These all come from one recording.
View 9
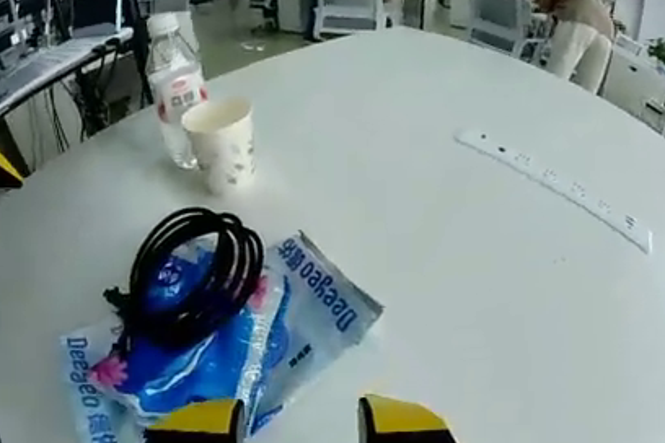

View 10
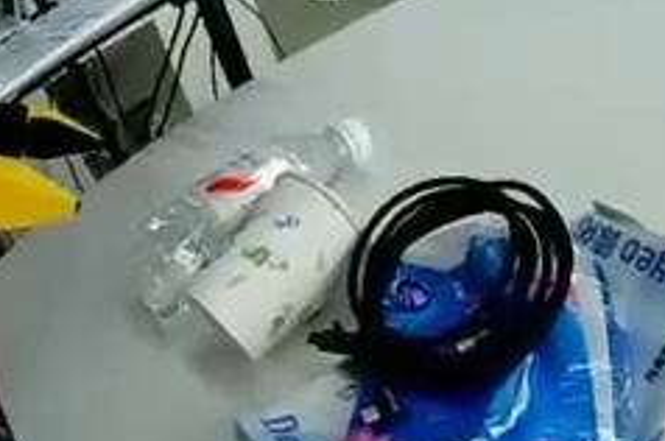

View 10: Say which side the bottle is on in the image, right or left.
left

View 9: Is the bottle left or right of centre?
left

